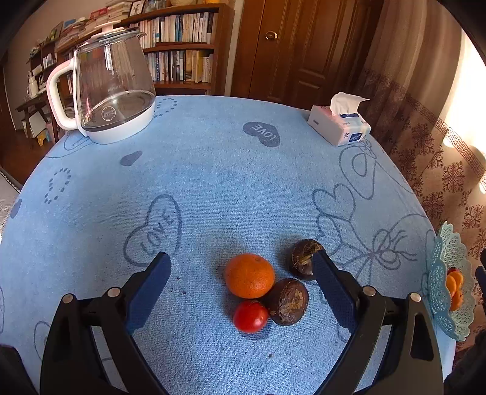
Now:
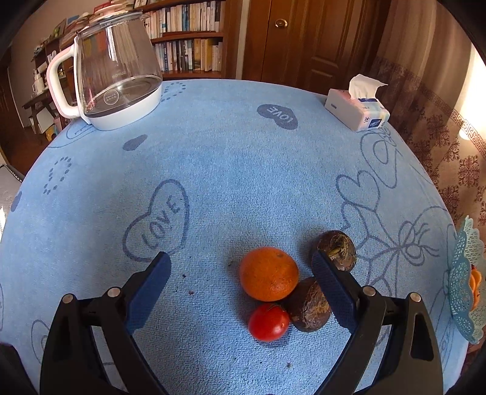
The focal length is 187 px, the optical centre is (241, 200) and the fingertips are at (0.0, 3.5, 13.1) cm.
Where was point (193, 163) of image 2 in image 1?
[185, 180]
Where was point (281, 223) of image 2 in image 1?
[261, 233]
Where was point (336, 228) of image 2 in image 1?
[311, 237]
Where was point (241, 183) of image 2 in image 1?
[227, 198]
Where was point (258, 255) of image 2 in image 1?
[239, 260]
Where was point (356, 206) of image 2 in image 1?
[331, 217]
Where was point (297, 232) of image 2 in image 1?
[275, 241]
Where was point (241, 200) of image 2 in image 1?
[226, 213]
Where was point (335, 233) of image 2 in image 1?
[308, 242]
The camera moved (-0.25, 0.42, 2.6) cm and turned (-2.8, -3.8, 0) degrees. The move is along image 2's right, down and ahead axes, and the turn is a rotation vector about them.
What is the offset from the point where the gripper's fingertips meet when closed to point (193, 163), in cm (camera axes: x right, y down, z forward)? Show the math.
In image 1: (185, 180)
Lens distortion: small
Without the rotation = (185, 180) rotated by (2.8, 3.8, 0) degrees = (198, 171)
Disparity in y = 171 - 163 = 8 px, too small to triangulate
Estimated depth ≈ 19.3 cm
Right of the camera ≈ -5.1 cm
Down from the camera ≈ -4.0 cm
Offset = (right, down, depth) - fingertips = (-5.1, -4.0, 19.3) - (0.0, 3.5, 13.1) = (-5.1, -7.5, 6.2) cm
Between the fingers? no
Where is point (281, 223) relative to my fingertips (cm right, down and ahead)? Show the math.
In image 1: (261, 233)
Lens distortion: small
Without the rotation = (261, 233) rotated by (2.8, 3.8, 0) degrees = (273, 224)
Disparity in x = 273 - 281 = -8 px, too small to triangulate
Estimated depth ≈ 16.2 cm
Right of the camera = (x - centre x) * depth / focal length = (281 - 241) * 16.2 / 187 = 3.5 cm
Down from the camera = (y - centre y) * depth / focal length = (223 - 200) * 16.2 / 187 = 2.0 cm
Offset = (right, down, depth) - fingertips = (3.5, 2.0, 16.2) - (0.0, 3.5, 13.1) = (3.5, -1.5, 3.1) cm
Between the fingers? no
